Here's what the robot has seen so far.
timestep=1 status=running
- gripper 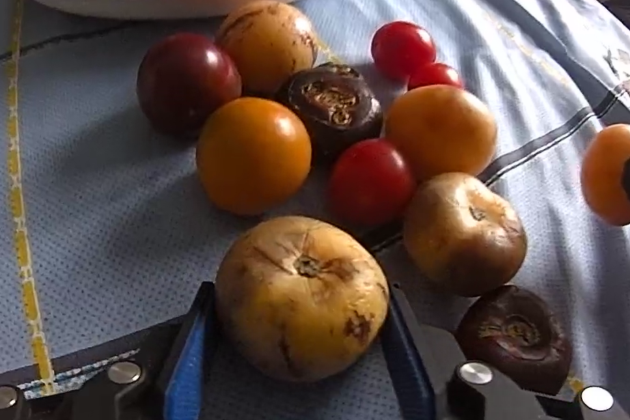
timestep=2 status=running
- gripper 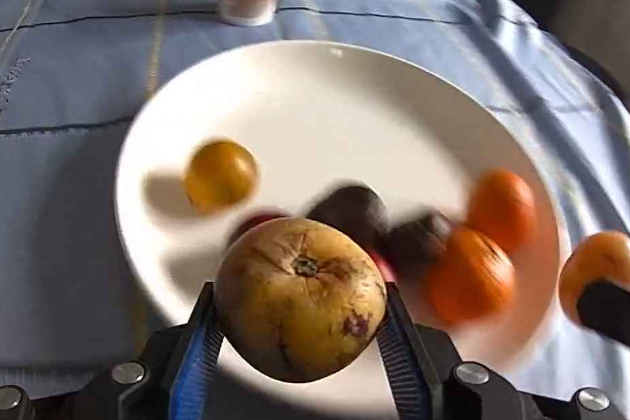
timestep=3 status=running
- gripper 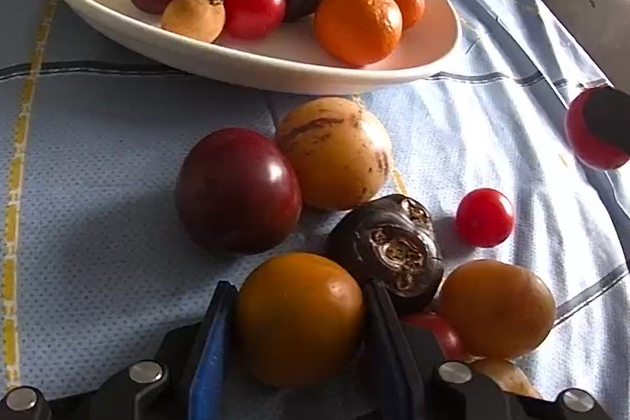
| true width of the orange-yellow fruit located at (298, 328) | 35 mm |
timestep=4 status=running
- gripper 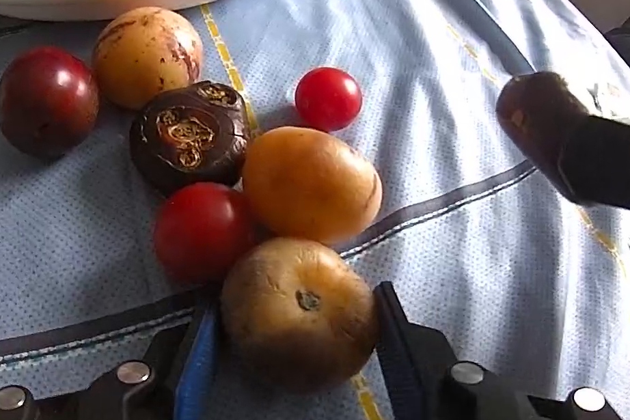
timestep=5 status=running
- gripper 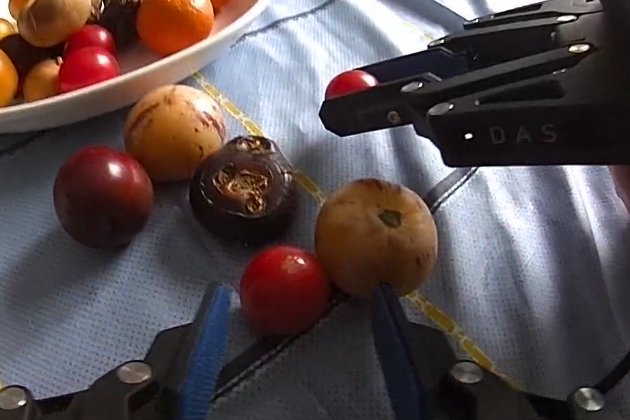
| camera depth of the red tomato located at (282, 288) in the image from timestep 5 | 127 mm |
